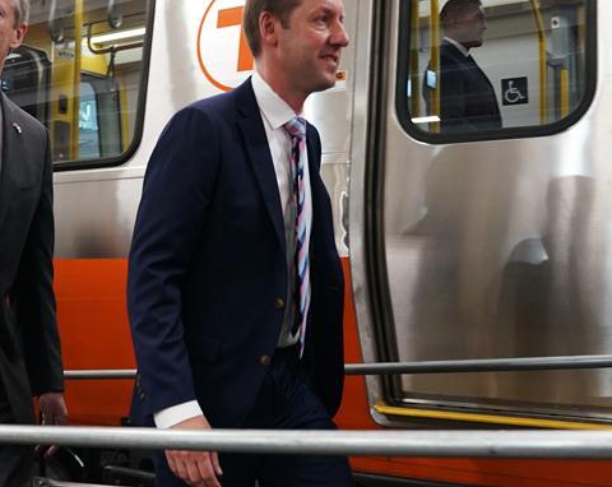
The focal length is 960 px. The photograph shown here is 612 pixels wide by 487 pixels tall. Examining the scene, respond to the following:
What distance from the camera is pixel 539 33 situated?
3.12 metres

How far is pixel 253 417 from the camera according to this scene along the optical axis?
7.39 feet

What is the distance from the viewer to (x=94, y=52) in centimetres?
409

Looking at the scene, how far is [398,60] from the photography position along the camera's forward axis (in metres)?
3.26

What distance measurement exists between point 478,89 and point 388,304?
0.77 metres

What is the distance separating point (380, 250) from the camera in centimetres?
322

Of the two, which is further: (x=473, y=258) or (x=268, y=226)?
(x=473, y=258)

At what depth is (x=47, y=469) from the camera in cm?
435

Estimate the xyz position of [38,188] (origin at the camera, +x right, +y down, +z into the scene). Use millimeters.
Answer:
(-759, -158, 2699)

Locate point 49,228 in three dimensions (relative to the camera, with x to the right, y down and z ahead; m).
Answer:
(-0.75, -0.04, 2.78)

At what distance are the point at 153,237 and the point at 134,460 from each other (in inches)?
79.9

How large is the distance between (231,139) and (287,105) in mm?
195

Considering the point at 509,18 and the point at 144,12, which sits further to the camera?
the point at 144,12

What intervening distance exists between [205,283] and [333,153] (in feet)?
3.80

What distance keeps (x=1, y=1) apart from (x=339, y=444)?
161 centimetres

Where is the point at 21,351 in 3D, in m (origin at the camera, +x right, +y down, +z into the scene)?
(-0.79, 0.30, 2.65)

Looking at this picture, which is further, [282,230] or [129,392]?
[129,392]

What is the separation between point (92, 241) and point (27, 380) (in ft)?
4.42

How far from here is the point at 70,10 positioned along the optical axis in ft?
13.7

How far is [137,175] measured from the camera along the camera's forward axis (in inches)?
150

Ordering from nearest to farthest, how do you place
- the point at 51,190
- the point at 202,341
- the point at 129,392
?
the point at 202,341 → the point at 51,190 → the point at 129,392

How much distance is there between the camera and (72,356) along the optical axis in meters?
3.96

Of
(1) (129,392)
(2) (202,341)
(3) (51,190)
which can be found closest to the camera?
(2) (202,341)
